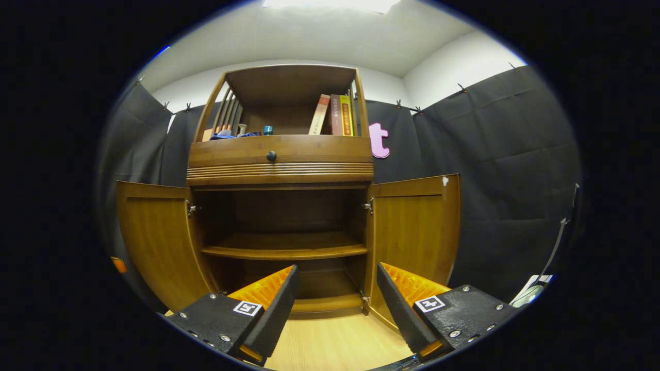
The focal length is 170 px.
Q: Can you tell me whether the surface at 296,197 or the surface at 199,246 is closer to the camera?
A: The surface at 199,246
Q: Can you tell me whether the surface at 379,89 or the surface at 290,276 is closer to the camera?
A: The surface at 290,276
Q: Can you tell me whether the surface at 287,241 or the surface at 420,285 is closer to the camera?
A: The surface at 420,285
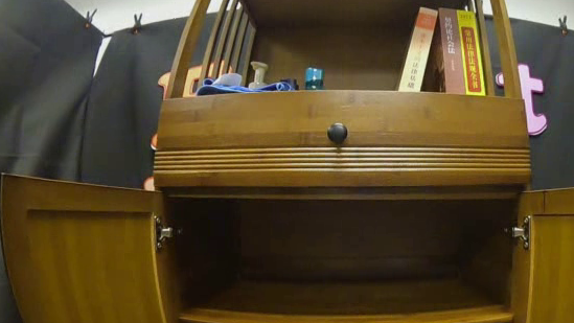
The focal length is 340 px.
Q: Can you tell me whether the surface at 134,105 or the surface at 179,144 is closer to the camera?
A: The surface at 179,144
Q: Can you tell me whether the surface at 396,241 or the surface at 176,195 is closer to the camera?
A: The surface at 176,195
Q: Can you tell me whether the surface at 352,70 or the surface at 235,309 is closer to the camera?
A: The surface at 235,309
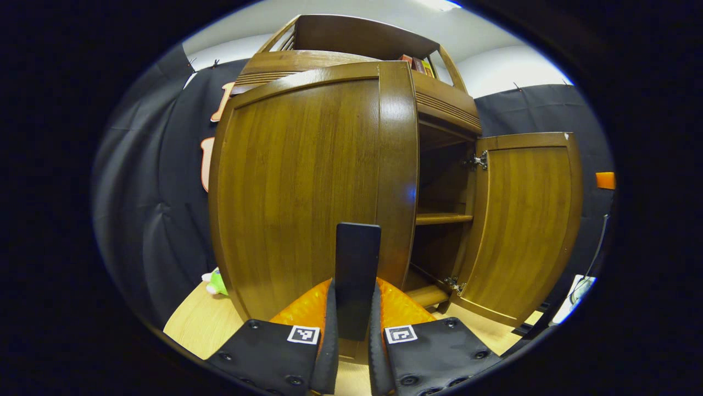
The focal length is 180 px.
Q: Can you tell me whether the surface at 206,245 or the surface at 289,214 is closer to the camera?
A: The surface at 289,214
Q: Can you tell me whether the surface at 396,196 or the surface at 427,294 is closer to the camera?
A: The surface at 396,196
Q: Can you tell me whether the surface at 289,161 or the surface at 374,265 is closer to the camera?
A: The surface at 374,265
